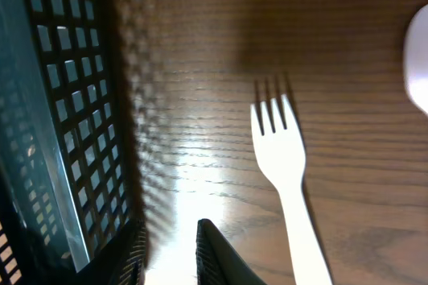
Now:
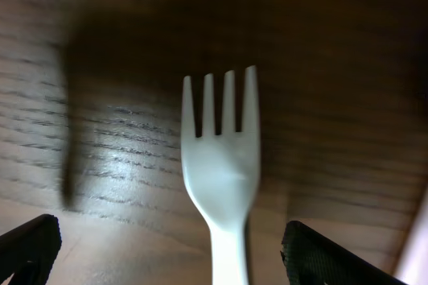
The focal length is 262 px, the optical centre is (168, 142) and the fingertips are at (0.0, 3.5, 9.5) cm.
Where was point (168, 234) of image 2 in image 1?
[253, 203]
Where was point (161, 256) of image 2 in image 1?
[251, 220]
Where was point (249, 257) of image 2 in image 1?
[313, 216]
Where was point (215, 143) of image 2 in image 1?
[274, 138]
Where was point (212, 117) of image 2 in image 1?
[269, 123]
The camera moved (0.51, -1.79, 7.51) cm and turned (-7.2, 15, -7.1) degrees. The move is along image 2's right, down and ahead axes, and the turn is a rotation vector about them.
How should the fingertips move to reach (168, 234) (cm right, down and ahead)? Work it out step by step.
Same point in image 1: (253, 203)
Lens distortion: small
Corrected for the turn = (253, 203) rotated by (7.2, -15, 7.1) degrees = (175, 172)
Disparity in y = 172 - 234 = -62 px
Pixels from centre = 172 - 142 = 30 px
Depth = (focal length * move down - pixels from centre * move ahead) / disparity = (262 * (-1.79) - 30 * 7.51) / (-62) = (-468.98 - 225.3) / (-62) = -694.28 / (-62) = 11.2 cm
Right of the camera = (x - centre x) * depth / focal length = (168 - 168) * 11.2 / 262 = 0.0 cm
Down from the camera = (y - centre y) * depth / focal length = (234 - 142) * 11.2 / 262 = 3.9 cm
Offset = (right, down, depth) - fingertips = (0.0, 3.9, 11.2) - (0.0, 3.5, 9.5) = (0.0, 0.4, 1.7) cm
Between the fingers? maybe
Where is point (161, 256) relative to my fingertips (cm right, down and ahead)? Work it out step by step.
Same point in image 1: (251, 220)
Lens distortion: small
Corrected for the turn = (251, 220) rotated by (7.2, -15, 7.1) degrees = (171, 188)
Disparity in y = 188 - 256 = -68 px
Pixels from centre = 188 - 142 = 46 px
Depth = (focal length * move down - pixels from centre * move ahead) / disparity = (262 * (-1.79) - 46 * 7.51) / (-68) = (-468.98 - 345.46) / (-68) = -814.44 / (-68) = 12.0 cm
Right of the camera = (x - centre x) * depth / focal length = (161 - 168) * 12.0 / 262 = -0.3 cm
Down from the camera = (y - centre y) * depth / focal length = (256 - 142) * 12.0 / 262 = 5.2 cm
Offset = (right, down, depth) - fingertips = (-0.3, 5.2, 12.0) - (0.0, 3.5, 9.5) = (-0.3, 1.7, 2.5) cm
Between the fingers? no
